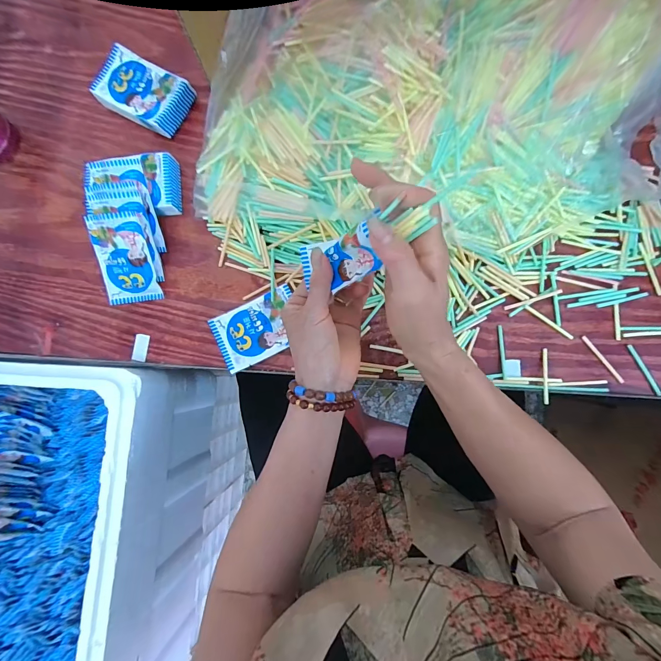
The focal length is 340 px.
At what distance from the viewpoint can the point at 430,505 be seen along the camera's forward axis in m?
0.389

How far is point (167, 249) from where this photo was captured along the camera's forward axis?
0.419 m

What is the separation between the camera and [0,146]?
43.4cm

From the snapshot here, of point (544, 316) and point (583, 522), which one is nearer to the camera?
point (583, 522)

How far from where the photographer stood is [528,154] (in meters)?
0.356

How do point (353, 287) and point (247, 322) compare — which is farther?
point (247, 322)

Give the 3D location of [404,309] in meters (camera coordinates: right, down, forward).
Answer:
(0.057, -0.016, 0.257)

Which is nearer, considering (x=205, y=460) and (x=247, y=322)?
(x=247, y=322)

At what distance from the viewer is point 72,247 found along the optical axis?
1.426ft

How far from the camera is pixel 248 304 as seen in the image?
404 mm

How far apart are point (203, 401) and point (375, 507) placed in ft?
1.041

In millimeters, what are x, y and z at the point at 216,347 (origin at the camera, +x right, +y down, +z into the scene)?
(-136, 20, 401)

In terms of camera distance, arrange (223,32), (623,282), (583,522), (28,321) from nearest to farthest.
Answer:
(583,522), (223,32), (623,282), (28,321)

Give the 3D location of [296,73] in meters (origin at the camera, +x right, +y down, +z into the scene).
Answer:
(-0.036, -0.270, 0.353)

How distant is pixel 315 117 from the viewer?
0.365 meters

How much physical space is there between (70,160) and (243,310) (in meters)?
0.316

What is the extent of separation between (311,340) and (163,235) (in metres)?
0.260

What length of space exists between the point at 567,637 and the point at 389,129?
43.4 cm

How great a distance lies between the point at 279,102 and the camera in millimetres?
364

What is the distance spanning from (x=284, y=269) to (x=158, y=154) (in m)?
0.210

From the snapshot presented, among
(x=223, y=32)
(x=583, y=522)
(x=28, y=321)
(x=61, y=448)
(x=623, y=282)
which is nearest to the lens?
(x=583, y=522)

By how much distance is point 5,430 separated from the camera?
442 millimetres

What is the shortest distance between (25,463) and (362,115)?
640 mm
